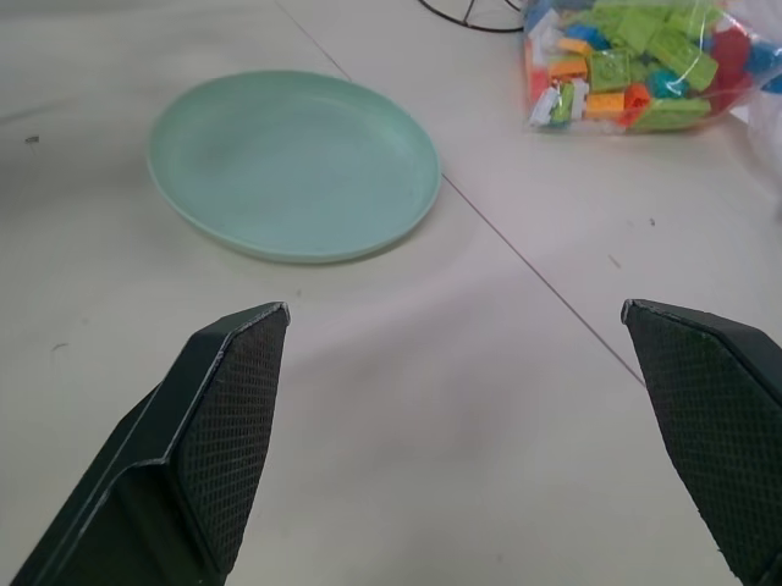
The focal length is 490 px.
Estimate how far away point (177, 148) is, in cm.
33.1
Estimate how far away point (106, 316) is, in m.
0.248
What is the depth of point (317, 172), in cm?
34.4
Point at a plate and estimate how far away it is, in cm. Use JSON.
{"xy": [293, 162], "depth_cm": 34.7}
